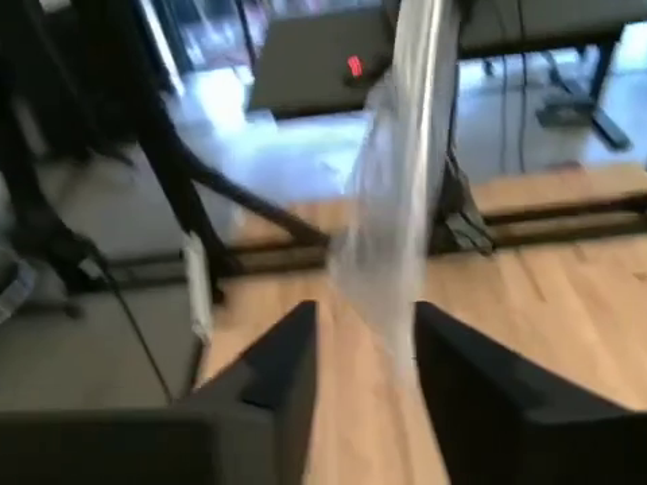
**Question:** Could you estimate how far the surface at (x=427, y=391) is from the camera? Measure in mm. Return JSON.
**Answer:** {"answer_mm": 92}

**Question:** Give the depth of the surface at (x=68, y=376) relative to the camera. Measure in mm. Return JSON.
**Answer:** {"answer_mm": 1536}

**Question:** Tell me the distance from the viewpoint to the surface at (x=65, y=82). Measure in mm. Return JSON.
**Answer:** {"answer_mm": 2352}

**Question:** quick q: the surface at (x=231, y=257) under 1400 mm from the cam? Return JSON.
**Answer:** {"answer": true}

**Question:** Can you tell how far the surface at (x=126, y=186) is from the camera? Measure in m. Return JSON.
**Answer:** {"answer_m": 2.374}

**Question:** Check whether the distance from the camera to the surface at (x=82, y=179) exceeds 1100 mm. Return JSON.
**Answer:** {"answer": true}

